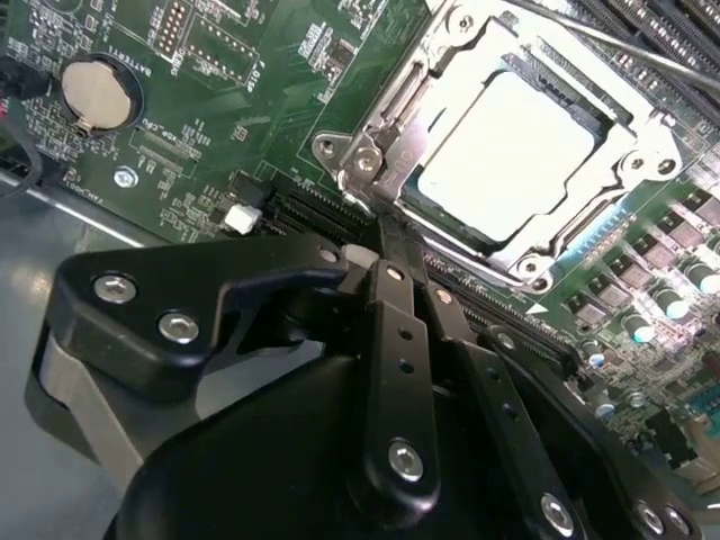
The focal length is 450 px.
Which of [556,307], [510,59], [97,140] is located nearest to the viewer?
[510,59]

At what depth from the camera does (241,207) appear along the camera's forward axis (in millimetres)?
138

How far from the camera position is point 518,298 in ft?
0.566

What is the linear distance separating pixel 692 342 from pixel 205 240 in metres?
0.199

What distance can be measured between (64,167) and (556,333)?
19.2cm

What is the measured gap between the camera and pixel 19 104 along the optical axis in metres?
0.136

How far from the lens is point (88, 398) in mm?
68

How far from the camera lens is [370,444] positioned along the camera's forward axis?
63 millimetres

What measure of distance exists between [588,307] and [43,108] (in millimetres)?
198

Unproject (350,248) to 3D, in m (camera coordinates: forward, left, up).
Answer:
(0.130, 0.002, 0.006)

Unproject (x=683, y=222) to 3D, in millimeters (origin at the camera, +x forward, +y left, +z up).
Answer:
(145, -107, 15)

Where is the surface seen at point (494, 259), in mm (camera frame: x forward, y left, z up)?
(156, -48, 3)

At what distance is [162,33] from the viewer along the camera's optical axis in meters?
0.127

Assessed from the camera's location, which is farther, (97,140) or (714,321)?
(714,321)

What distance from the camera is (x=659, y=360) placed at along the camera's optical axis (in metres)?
0.188

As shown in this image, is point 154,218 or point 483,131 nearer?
point 483,131

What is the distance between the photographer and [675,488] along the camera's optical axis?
0.200 metres

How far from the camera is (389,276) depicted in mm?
117

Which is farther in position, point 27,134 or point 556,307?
point 556,307

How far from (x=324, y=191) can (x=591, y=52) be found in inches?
3.49

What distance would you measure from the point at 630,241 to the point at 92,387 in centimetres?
16.6

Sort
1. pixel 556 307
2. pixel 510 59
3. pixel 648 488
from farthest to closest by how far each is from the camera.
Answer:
pixel 556 307 → pixel 510 59 → pixel 648 488

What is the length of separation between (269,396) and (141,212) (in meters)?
0.114
